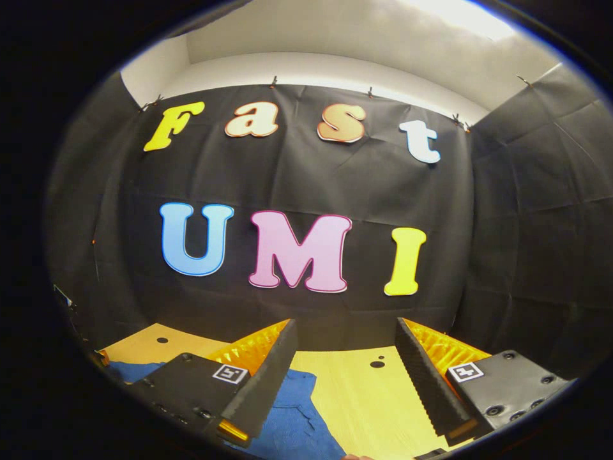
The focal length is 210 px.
How long would a straight line from the spot at pixel <325, 222> to the spot at pixel <428, 242> be?
[A] 17.9 inches
[B] 34.8 inches
A
Hey, which is nearer the camera, the spot at pixel <368, 105> or the spot at pixel <262, 318>?
[A] the spot at pixel <368, 105>
[B] the spot at pixel <262, 318>
B
Give the depth of the spot at pixel <325, 222> relative to the camera.
[A] 13.2 inches
[B] 28.8 inches
B
In this picture, how far from the camera is the spot at pixel <219, 221>?
[A] 27.9 inches
[B] 18.7 inches
[C] 12.5 inches
[D] 41.6 inches
A
Which is farther away in this picture, the spot at pixel <204, 167> or the spot at pixel <310, 382>?
[A] the spot at pixel <204, 167>
[B] the spot at pixel <310, 382>
A
